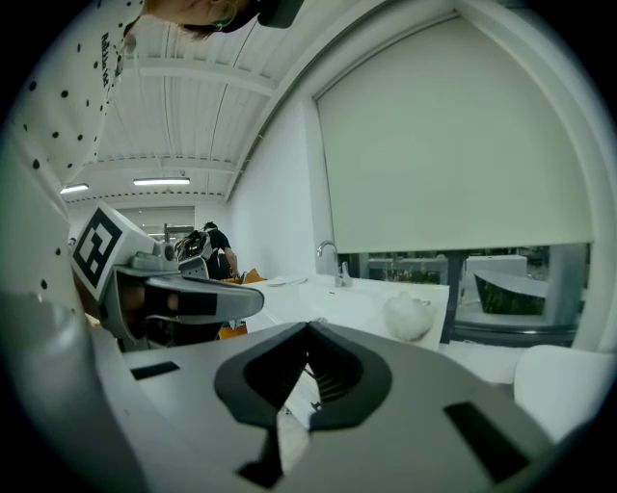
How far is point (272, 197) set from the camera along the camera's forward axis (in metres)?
1.487

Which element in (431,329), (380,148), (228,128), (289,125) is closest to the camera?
(431,329)

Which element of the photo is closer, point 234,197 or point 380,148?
point 380,148

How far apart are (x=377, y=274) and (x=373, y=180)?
89.2 centimetres

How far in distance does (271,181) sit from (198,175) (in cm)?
246.9

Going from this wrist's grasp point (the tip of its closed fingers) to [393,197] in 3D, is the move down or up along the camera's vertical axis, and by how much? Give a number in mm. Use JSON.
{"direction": "up", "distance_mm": 327}

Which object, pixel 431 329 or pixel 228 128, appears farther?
pixel 228 128

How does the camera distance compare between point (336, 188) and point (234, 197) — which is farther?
point (234, 197)

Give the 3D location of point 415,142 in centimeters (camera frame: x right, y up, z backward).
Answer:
(55.2, 55.5, -57.3)

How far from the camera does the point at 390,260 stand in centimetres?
123.3

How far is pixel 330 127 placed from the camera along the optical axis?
1015mm

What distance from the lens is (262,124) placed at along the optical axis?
150.2cm

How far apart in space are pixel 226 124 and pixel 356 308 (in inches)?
103.33

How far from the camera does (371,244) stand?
2.785 ft

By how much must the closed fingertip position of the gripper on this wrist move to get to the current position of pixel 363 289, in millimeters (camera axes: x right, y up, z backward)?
(266, -152, -564)

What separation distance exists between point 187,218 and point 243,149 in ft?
9.184

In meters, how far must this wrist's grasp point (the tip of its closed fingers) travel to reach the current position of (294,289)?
0.845

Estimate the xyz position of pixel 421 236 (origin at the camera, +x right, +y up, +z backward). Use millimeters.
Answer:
(553, 55, -622)

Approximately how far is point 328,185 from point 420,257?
0.968 m

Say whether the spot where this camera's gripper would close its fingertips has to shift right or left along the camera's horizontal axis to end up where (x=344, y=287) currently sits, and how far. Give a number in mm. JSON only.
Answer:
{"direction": "right", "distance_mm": 185}

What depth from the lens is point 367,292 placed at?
63.3 cm

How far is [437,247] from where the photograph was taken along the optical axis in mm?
565

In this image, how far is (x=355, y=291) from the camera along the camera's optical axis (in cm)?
67.7

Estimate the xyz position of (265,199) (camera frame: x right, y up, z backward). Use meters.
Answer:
(-0.537, 0.567, -1.639)

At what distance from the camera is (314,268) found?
100.4 cm

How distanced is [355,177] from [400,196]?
1.124 ft

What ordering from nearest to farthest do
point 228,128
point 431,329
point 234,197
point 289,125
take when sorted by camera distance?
point 431,329 < point 289,125 < point 228,128 < point 234,197
